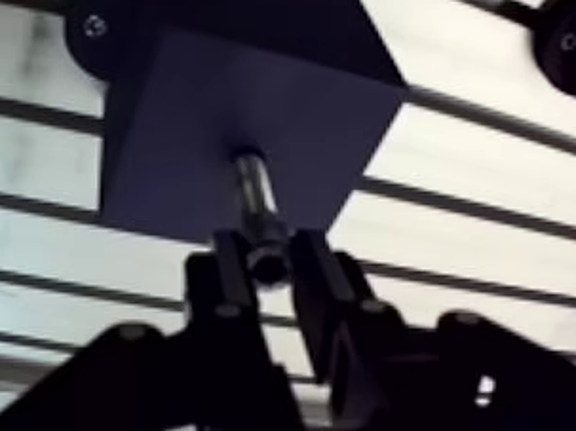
Based on this photo, what's the distance between the dark grey block at pixel (240, 80) and the point at (451, 160)? Answer: about 158mm
Tell me the distance between the camera and the point at (451, 160). Answer: about 327mm
what is distance between the point at (552, 139) and the point at (162, 118) Answer: about 215mm
How much distance separates the camera from the point at (162, 118)? Answer: about 199mm
